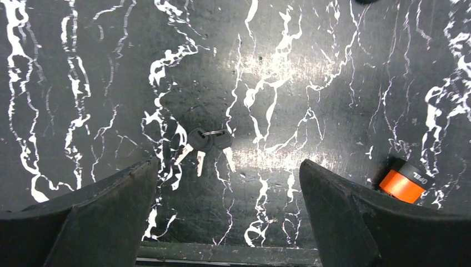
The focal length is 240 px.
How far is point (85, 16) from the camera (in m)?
0.251
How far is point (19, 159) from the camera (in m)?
0.273
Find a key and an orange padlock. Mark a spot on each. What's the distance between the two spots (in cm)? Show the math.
Key: at (223, 138), depth ≈ 27.3 cm
Orange padlock: at (404, 183), depth ≈ 27.1 cm
Offset across the image ≈ 21.4 cm
Depth offset = 27.3 - 27.1 = 0.2 cm
Straight-line distance = √(offset across the image² + depth offset²) = √(21.4² + 0.2²) = 21.4 cm
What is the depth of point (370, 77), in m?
0.273
